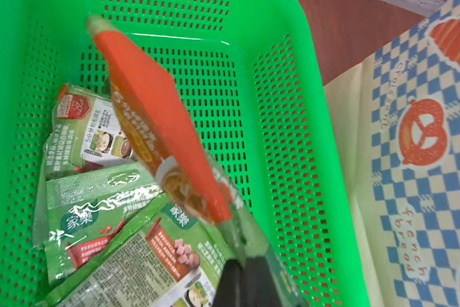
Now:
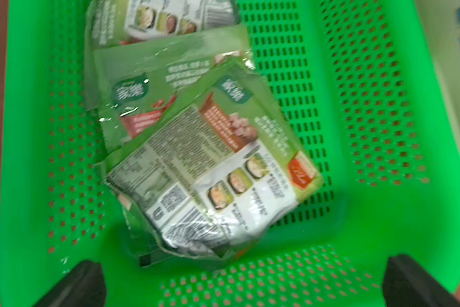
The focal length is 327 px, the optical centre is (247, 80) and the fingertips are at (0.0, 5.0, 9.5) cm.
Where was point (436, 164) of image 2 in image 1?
[349, 302]
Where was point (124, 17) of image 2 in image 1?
[81, 142]
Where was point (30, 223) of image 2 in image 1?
out of view
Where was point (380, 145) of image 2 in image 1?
[306, 271]
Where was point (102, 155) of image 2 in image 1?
[44, 291]
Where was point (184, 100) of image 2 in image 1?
[132, 227]
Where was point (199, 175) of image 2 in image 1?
out of view
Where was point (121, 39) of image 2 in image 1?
[76, 166]
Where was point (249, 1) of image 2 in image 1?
[200, 119]
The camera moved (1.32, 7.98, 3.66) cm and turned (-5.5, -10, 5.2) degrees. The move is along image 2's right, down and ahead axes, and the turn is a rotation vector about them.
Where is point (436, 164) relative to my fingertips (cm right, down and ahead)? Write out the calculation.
In image 1: (349, 302)
Lens distortion: small, but non-square pixels can throw off triangulation
Depth by eye ≈ 21.6 cm
Right of the camera ≈ 12.5 cm
Down from the camera ≈ 5.2 cm
Offset = (right, down, depth) - fingertips = (12.5, 5.2, 21.6) - (0.0, 5.0, 9.5) = (12.5, 0.2, 12.1) cm
Would closing now pinch that exact spot? no
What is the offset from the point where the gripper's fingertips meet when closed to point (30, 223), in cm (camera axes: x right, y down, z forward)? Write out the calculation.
In image 1: out of view, so can't triangulate
Depth by eye ≈ 16.6 cm
Right of the camera ≈ -11.0 cm
Down from the camera ≈ 6.8 cm
Offset = (right, down, depth) - fingertips = (-11.0, 6.8, 16.6) - (0.0, 5.0, 9.5) = (-11.0, 1.8, 7.1) cm
Would closing now pinch that exact spot? no
